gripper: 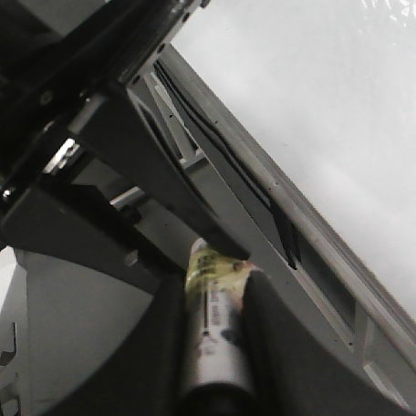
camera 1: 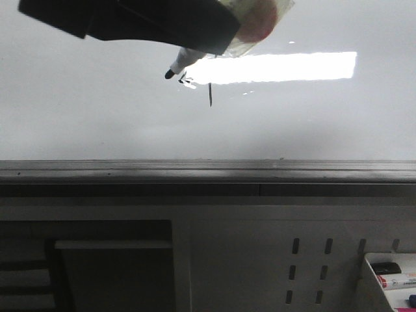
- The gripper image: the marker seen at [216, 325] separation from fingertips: 24 mm
